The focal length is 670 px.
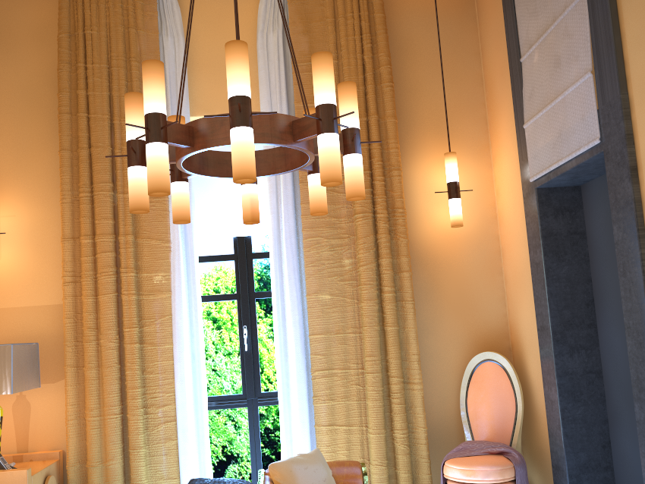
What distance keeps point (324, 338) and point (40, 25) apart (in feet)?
10.2

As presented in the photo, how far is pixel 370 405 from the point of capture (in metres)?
4.55

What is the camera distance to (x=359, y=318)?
15.4 feet

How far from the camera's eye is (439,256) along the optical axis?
195 inches

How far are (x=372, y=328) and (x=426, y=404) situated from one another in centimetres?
72

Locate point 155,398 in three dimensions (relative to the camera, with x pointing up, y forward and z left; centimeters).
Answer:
(-106, 451, 114)

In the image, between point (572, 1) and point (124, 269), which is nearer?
point (572, 1)

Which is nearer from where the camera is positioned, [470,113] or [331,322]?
[331,322]

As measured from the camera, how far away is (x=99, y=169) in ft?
15.2

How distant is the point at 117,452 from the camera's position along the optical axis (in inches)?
172

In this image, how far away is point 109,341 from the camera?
4463mm

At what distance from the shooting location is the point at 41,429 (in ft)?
15.0

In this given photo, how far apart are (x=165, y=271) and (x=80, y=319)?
655 mm

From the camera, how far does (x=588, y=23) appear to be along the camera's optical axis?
11.4ft

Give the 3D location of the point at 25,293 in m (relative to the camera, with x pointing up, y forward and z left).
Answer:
(-0.37, 4.68, 2.10)

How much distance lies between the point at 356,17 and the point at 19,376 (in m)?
3.35

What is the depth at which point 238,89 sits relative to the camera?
2506 mm

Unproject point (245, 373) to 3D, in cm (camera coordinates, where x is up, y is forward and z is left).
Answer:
(-98, 495, 57)

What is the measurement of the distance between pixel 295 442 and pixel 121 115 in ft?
8.46

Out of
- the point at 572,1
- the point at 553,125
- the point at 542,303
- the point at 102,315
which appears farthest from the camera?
the point at 102,315

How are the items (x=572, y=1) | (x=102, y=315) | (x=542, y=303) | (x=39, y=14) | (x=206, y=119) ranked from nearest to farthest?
(x=206, y=119)
(x=572, y=1)
(x=542, y=303)
(x=102, y=315)
(x=39, y=14)

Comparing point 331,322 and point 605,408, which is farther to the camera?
point 331,322

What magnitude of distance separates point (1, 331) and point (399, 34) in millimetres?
3625
